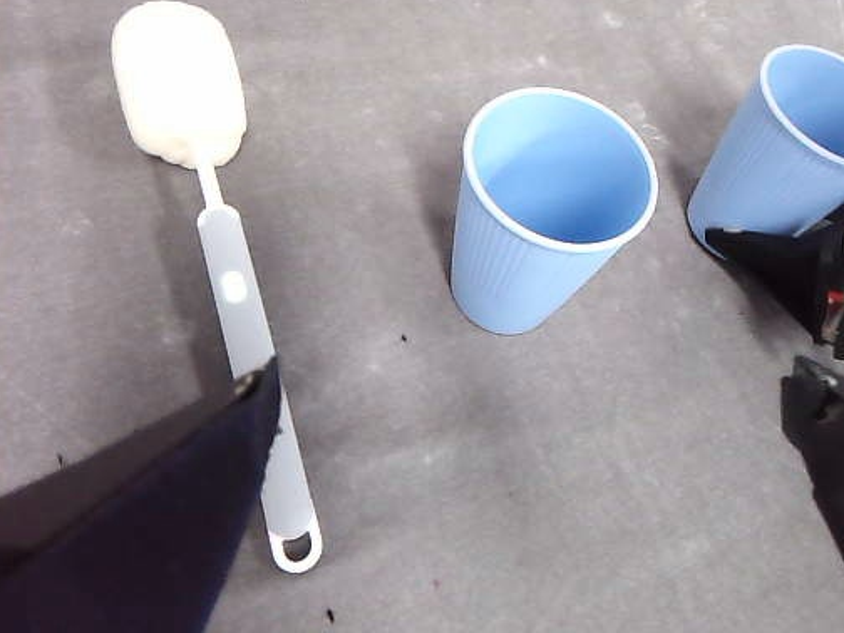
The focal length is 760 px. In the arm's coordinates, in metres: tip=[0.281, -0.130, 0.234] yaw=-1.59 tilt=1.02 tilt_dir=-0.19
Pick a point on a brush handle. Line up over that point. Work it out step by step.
Brush handle: at (290, 514)
Going straight down, the gripper lands at: (397, 620)
Offset right in the picture ≈ -0.048 m
Offset up in the picture ≈ 0.035 m
Picture right, in the arm's axes = (cos(yaw), sin(yaw)) = (cos(-1.59), sin(-1.59)) = (-0.019, -1.000)
Picture up, in the arm's axes = (-sin(yaw), cos(yaw)) = (1.000, -0.019)
Move = offset right · picture right + offset up · picture up = -0.048 · (-0.019, -1.000) + 0.035 · (1.000, -0.019) = (0.036, 0.047) m
Goal = tip + move = (0.281, -0.130) + (0.036, 0.047) = (0.317, -0.083) m
Distance to move = √(0.036² + 0.047²) = 0.059 m
Lined up to begin with (within 0.02 m)? 0.059 ≥ 0.02, so no
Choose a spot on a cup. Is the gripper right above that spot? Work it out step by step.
Cup: at (558, 185)
Going straight down, the gripper lands at: (397, 620)
Offset right in the picture ≈ 0.053 m
Offset up in the picture ≈ 0.185 m
Picture right, in the arm's axes = (cos(yaw), sin(yaw)) = (cos(-1.59), sin(-1.59)) = (-0.019, -1.000)
Picture up, in the arm's axes = (-sin(yaw), cos(yaw)) = (1.000, -0.019)
Move = offset right · picture right + offset up · picture up = 0.053 · (-0.019, -1.000) + 0.185 · (1.000, -0.019) = (0.184, -0.057) m
Goal = tip + move = (0.281, -0.130) + (0.184, -0.057) = (0.465, -0.187) m
Distance to move = √(0.184² + (-0.057)²) = 0.193 m
Lined up (within 0.02 m)? 0.193 ≥ 0.02, so no
